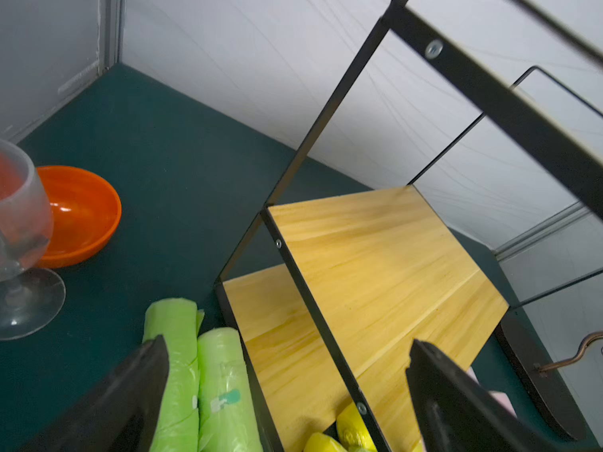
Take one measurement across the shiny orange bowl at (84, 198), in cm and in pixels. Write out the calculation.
Actual span ≈ 10.6 cm
Edges: (78, 262), (79, 168)
Span in the image = √((79 − 78)² + (262 − 168)²) = 94 px
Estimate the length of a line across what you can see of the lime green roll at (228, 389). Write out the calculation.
Actual span ≈ 4.9 cm
Edges: (199, 390), (249, 389)
Span in the image = √((249 − 199)² + (390 − 389)²) = 50 px
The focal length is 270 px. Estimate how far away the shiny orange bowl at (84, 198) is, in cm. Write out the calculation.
Distance from the camera = focal length × actual span / span in the image = 270 × 10.6 / 94 = 30.4 cm
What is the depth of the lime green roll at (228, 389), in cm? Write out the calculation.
Distance from the camera = focal length × actual span / span in the image = 270 × 4.9 / 50 = 26.5 cm
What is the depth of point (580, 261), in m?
0.707
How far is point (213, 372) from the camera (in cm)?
26.7
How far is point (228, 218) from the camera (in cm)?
44.2
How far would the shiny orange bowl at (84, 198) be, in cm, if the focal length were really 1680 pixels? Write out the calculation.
Distance from the camera = focal length × actual span / span in the image = 1680 × 10.6 / 94 = 189.4 cm
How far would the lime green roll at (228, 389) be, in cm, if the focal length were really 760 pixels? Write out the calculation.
Distance from the camera = focal length × actual span / span in the image = 760 × 4.9 / 50 = 74.5 cm
